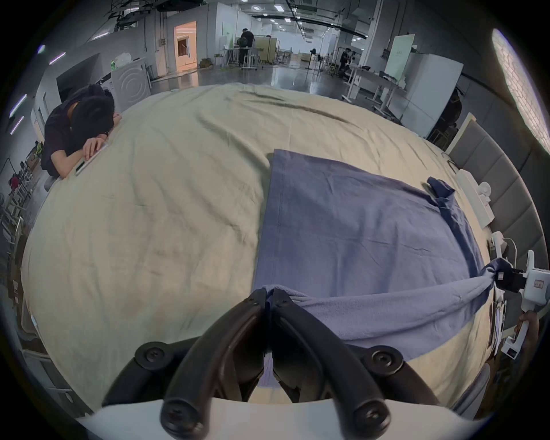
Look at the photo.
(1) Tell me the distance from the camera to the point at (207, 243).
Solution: 0.177 meters from the camera.
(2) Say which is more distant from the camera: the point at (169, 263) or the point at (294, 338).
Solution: It would be the point at (169, 263).
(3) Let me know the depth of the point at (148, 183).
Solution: That's 0.217 meters.
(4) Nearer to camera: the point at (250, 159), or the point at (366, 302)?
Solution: The point at (366, 302).
